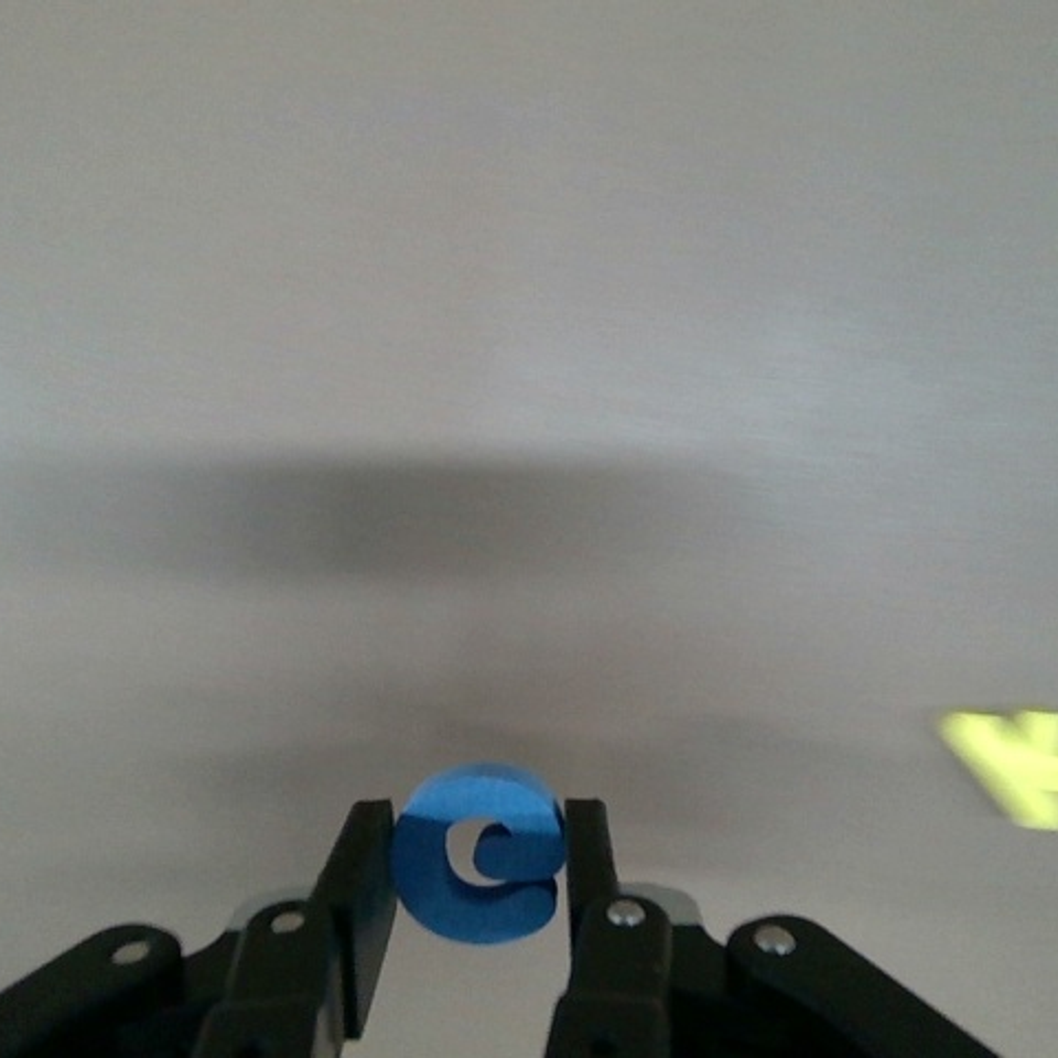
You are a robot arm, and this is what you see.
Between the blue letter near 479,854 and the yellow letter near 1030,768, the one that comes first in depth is the blue letter.
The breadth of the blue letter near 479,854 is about 1.1 inches.
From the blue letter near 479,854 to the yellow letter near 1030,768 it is 5.4 inches.
